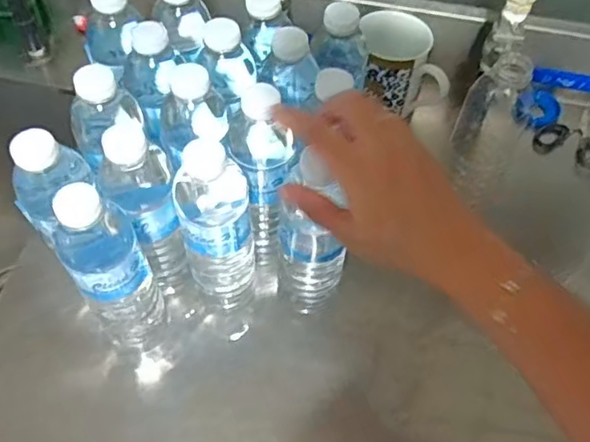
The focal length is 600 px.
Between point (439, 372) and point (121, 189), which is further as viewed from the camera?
point (439, 372)

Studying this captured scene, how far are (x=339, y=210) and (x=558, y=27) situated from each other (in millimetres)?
506

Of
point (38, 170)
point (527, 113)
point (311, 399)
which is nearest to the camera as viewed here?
point (38, 170)

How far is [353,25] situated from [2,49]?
52.5 cm

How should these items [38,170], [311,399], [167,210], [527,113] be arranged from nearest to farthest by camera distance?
[38,170]
[167,210]
[311,399]
[527,113]

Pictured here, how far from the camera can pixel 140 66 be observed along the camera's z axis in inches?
20.59

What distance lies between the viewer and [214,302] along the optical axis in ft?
1.961

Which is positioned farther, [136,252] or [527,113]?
[527,113]

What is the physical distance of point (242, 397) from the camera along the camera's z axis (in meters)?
0.556

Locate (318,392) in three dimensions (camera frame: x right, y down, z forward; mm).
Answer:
(22, 162, 564)

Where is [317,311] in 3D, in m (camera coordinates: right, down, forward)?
(0.023, 0.091, 0.594)

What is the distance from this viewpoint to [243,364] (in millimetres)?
570

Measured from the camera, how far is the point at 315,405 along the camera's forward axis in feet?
1.829

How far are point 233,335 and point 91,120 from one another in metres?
0.241

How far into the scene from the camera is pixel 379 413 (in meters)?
0.566

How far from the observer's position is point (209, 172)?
0.442m

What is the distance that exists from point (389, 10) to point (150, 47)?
1.005 feet

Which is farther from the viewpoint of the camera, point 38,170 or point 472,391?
point 472,391

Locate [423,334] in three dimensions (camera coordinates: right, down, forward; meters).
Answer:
(0.125, 0.110, 0.578)

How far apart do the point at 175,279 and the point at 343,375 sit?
0.630 ft

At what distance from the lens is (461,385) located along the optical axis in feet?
1.837

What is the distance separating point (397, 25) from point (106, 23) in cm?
32.6

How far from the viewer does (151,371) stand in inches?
22.17
